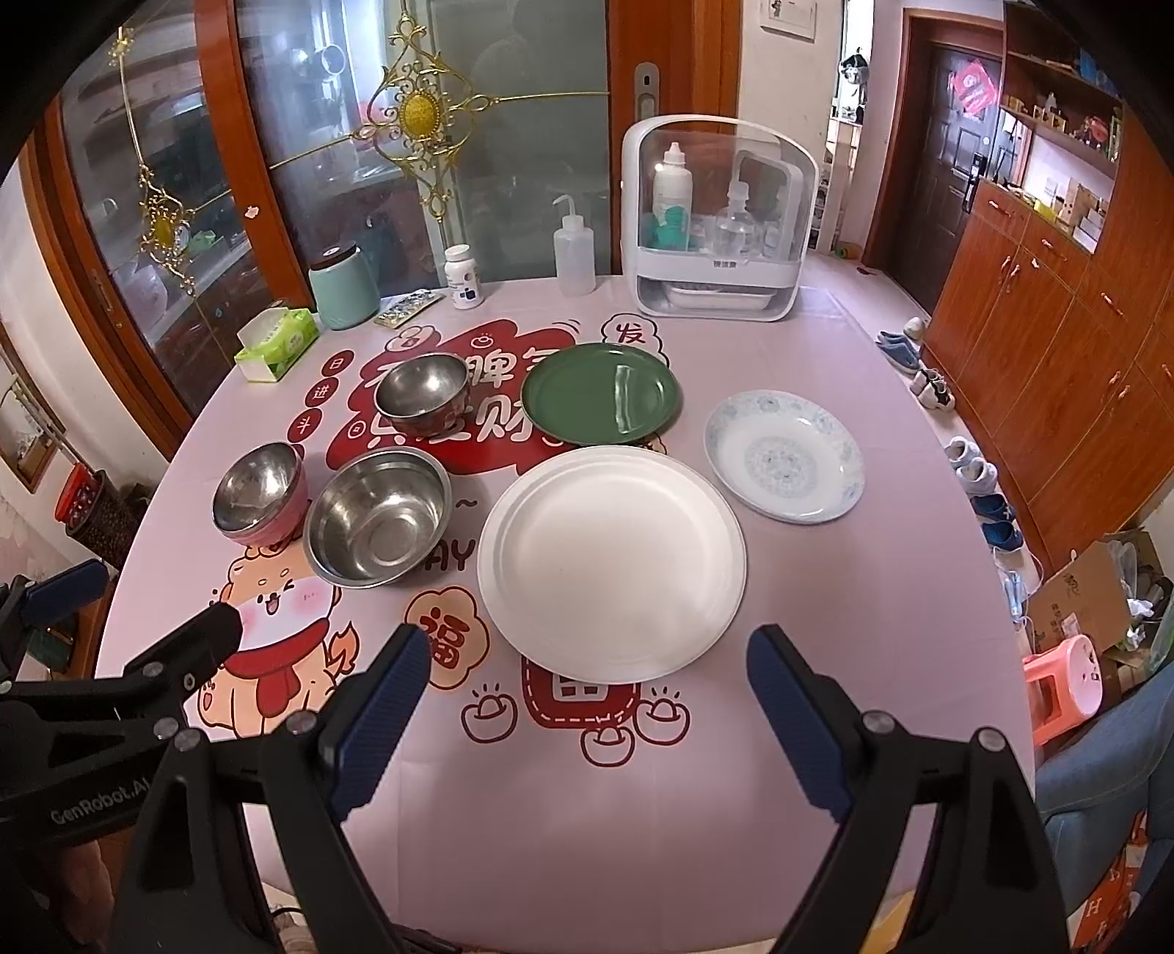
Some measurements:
I'd like to know the width of the white plate at pixel (609, 558). Answer in metres. Digits only.
0.228
Given the smaller steel bowl at pixel (422, 395) and the white plate at pixel (609, 558), return the one closer to the camera.
white plate
Distance from camera: which is greater, the green plate at pixel (588, 395) or the pink cloth?
green plate
